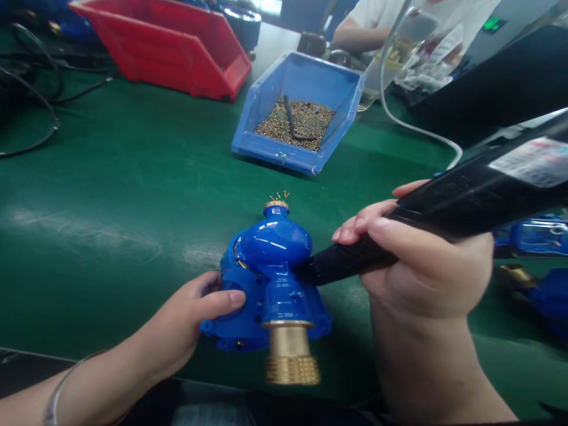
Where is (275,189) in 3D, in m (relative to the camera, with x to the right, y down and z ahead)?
(-0.017, -0.056, 0.331)

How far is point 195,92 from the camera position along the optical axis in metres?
0.38

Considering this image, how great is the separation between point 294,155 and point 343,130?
84 mm

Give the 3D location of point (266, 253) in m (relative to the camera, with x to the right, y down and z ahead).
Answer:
(-0.018, 0.052, 0.179)

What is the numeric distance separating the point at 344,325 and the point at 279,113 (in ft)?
1.60

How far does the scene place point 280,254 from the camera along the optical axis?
179 mm

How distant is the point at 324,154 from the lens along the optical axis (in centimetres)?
31.0

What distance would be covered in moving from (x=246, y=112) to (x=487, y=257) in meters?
0.33

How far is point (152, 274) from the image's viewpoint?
220mm

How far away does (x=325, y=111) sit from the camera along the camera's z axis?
0.42m

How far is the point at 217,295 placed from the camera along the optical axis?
0.14 meters

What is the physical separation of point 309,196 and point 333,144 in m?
0.12

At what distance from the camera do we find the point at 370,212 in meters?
0.13

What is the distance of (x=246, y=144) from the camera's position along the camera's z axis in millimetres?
304

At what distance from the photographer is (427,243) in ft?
0.31

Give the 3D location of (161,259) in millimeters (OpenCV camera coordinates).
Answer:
(-161, 82, 230)
